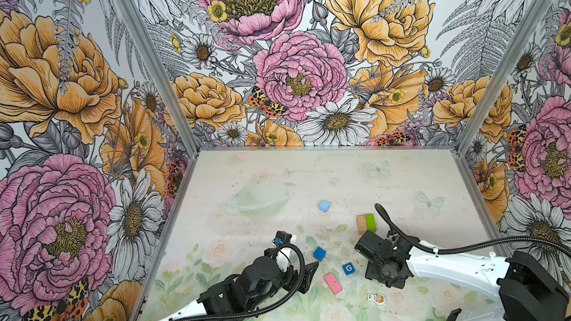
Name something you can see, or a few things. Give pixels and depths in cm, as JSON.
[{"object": "pink rectangular block", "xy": [331, 280], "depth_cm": 86.0}, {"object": "dark blue cube", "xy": [319, 253], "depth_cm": 91.0}, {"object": "blue letter G block", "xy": [348, 268], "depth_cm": 88.4}]
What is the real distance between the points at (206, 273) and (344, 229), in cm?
47.4
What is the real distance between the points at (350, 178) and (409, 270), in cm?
57.9
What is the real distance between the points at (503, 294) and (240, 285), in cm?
47.8
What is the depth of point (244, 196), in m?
1.082
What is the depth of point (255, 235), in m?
0.969
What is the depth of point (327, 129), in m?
1.203
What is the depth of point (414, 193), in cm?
109.5
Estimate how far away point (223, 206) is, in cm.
105.1
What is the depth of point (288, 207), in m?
1.049
